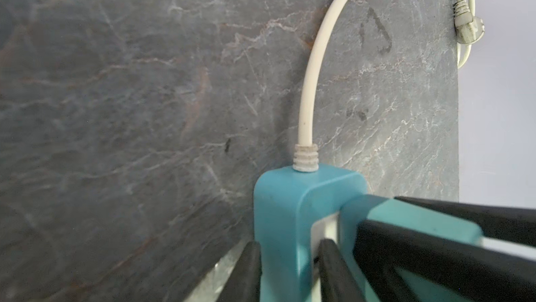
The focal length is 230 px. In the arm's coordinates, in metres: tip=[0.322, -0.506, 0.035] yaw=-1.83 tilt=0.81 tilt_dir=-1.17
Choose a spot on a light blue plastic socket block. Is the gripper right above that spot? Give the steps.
Light blue plastic socket block: pixel (282, 207)
Where the gripper would land: (282, 256)
Error right in the picture ≈ -0.001 m
Error up in the picture ≈ 0.019 m
Picture right, in the arm's axes = (cos(yaw), sin(yaw)) = (cos(-1.83), sin(-1.83)) = (-0.256, -0.967)
Picture up, in the arm's axes = (-sin(yaw), cos(yaw)) = (0.967, -0.256)
Move = error right * picture right + error up * picture up = -0.001 * (-0.256, -0.967) + 0.019 * (0.967, -0.256) = (0.019, -0.004) m
Target = tip + move = (0.322, -0.506) + (0.019, -0.004) = (0.341, -0.510) m
Length of the move = sqrt(0.019^2 + (-0.004)^2) = 0.019 m
Lined up (within 0.02 m)? 0.019 < 0.02, so yes
